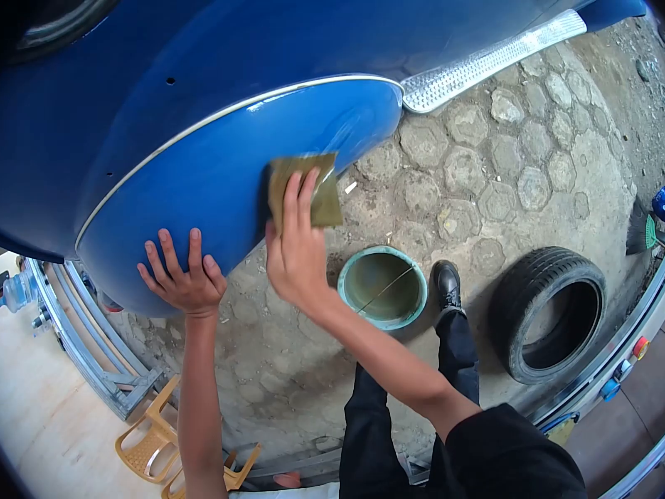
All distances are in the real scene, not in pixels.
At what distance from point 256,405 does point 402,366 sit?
1447mm

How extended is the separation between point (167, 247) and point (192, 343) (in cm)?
15.6

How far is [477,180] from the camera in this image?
2.787 feet

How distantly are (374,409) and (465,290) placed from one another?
2.065ft

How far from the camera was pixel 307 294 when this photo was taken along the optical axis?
0.32 meters

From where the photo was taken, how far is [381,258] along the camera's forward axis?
98.5 cm

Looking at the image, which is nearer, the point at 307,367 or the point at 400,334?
the point at 400,334

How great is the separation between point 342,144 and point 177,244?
247mm

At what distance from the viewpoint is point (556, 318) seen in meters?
0.94

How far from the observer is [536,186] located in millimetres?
800

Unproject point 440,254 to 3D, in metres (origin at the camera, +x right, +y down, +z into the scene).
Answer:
(0.431, 0.018, 0.954)

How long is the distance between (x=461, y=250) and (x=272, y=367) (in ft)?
3.62

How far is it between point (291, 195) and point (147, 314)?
1.56m

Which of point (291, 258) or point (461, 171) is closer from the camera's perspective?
point (291, 258)

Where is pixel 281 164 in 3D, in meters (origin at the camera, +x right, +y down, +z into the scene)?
(-0.058, -0.095, 0.272)

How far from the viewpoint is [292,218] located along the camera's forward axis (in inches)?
12.18

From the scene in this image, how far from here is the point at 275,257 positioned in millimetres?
300

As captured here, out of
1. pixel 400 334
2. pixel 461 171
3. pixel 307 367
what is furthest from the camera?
pixel 307 367

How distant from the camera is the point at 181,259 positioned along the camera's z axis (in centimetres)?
27.3

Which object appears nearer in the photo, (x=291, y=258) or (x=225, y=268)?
(x=291, y=258)

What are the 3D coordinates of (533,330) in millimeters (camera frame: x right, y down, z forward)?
(1026, 408, 960)

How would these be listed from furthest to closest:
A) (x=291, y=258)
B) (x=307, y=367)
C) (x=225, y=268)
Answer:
(x=307, y=367), (x=225, y=268), (x=291, y=258)

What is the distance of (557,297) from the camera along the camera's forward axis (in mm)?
894
